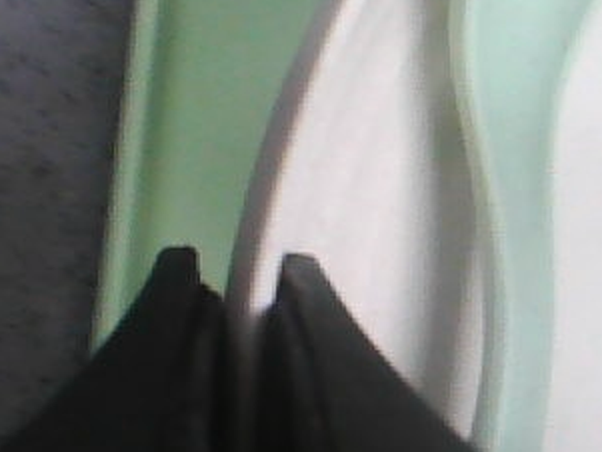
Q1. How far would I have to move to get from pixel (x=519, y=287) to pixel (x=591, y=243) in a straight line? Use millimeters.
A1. ~25 millimeters

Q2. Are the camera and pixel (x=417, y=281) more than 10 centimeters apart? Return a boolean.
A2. True

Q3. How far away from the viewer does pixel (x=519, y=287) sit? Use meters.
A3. I'd say 0.172 meters.

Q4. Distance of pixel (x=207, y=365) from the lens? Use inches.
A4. 3.8 inches from the camera.

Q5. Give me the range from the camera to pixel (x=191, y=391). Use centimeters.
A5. 8.8 centimeters or so.

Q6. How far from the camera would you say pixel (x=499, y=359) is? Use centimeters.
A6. Depth: 17.0 centimeters.

